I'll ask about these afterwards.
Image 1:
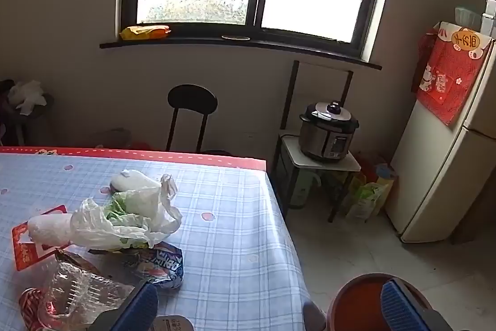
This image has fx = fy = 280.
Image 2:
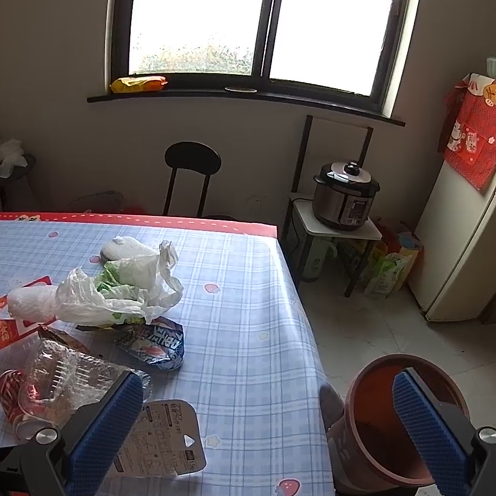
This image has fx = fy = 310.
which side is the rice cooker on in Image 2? right
